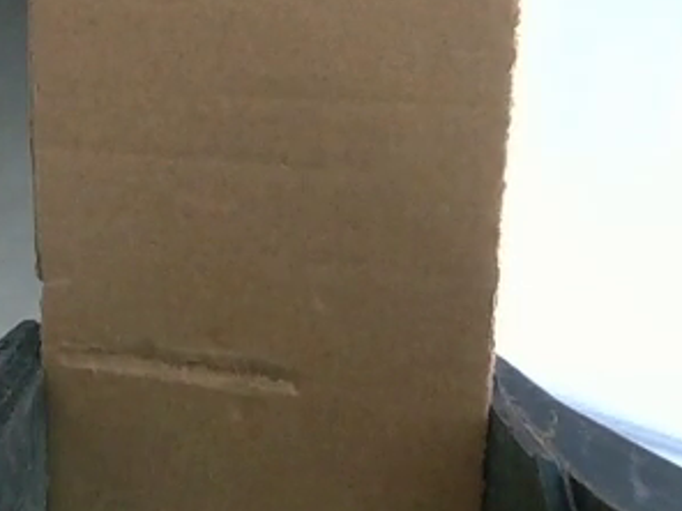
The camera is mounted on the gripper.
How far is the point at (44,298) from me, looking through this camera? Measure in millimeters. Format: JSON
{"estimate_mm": 110}
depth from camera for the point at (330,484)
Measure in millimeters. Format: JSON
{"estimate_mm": 108}
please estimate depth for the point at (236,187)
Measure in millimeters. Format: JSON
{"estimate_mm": 101}
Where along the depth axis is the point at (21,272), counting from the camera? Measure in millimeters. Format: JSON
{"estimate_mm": 275}
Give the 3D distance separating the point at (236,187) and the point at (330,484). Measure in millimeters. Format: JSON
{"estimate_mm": 37}
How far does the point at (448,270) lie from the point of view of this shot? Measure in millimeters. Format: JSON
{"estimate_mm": 100}
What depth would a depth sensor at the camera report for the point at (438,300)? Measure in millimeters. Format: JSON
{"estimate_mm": 101}
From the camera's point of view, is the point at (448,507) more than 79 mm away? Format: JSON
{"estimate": true}
